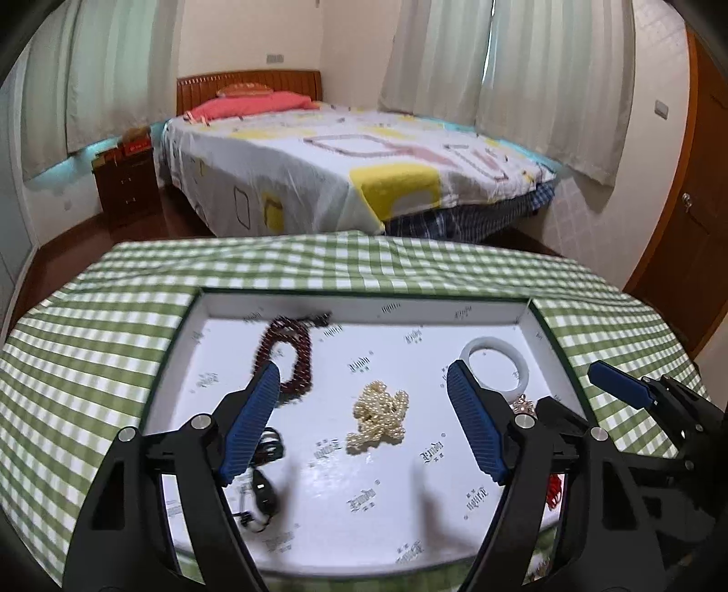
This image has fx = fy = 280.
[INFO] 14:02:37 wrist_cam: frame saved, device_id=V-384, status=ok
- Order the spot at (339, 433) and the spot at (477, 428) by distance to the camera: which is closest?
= spot at (477, 428)
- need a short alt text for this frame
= A black and blue gripper over a tabletop tray of small items, with a bed in the background.
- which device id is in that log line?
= V-384
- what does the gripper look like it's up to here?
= It looks like it's handling or sorting small items such as beads and a cable in a tray.
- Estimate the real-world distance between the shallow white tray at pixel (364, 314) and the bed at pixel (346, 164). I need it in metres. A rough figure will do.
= 0.30
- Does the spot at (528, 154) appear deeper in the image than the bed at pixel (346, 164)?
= Yes
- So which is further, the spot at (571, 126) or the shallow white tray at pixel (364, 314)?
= spot at (571, 126)
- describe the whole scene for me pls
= A gripper with blue pads is held over a white tray with a dark green rim, set on a green and white checked cloth. The tray holds a dark red beaded strand, a bunch of cream beads, a black cable and a white ring, among other things. Behind it is a bedroom with a bed, pale curtains, a small dark bedside cabinet and a brown door.
